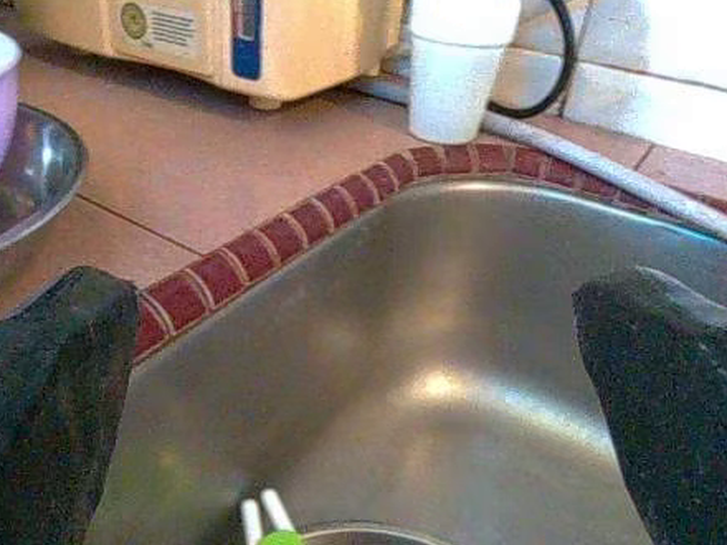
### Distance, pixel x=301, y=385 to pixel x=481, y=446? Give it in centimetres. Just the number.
11.6

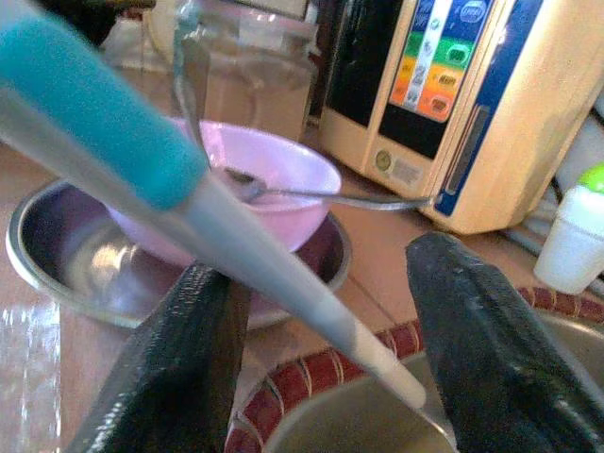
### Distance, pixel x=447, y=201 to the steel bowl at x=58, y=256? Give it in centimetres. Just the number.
27.2

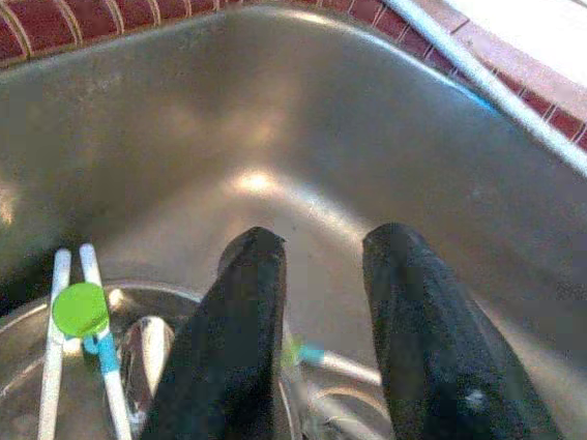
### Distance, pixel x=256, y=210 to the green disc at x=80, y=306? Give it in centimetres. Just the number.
12.7

